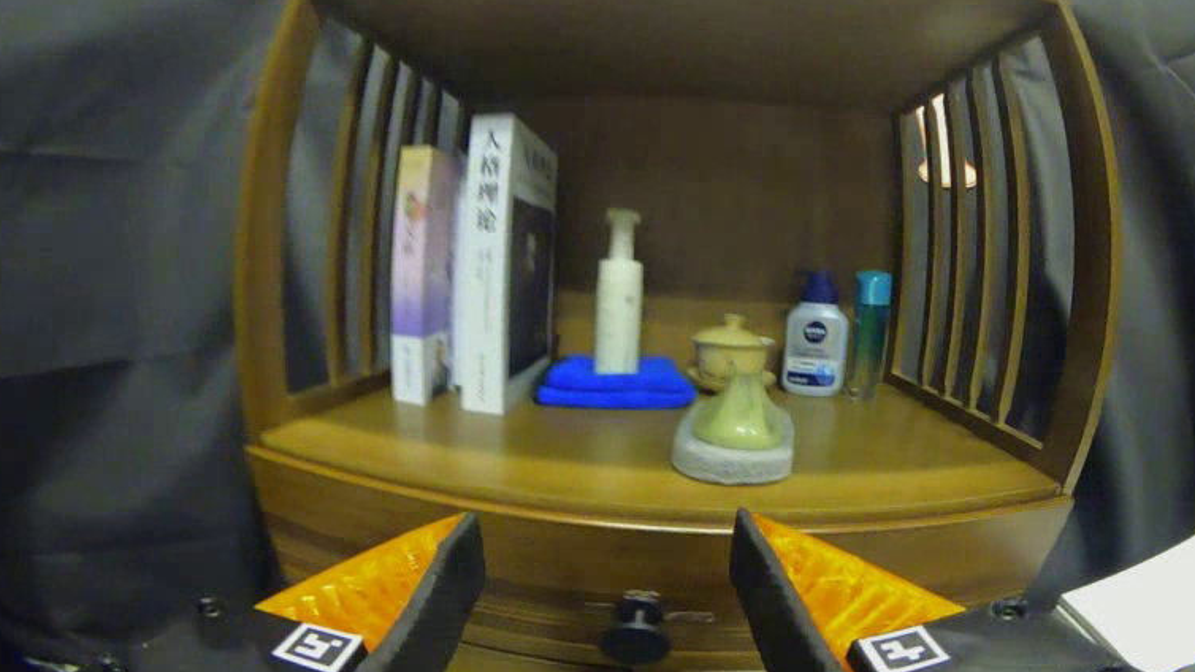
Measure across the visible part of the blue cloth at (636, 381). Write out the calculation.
True span ~ 12.4 cm
Opposite edges: (543, 380), (690, 383)
Apparent span = sqrt((690 - 543)**2 + (383 - 380)**2) = 147 px
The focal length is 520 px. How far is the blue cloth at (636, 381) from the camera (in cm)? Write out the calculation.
Depth = focal length * true span / apparent span = 520 * 12.4 / 147 = 43.9 cm
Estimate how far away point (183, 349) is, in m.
0.60
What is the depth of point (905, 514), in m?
0.23
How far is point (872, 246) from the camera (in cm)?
55.0
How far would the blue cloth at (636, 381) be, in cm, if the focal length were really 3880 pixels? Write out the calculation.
Depth = focal length * true span / apparent span = 3880 * 12.4 / 147 = 327.3 cm
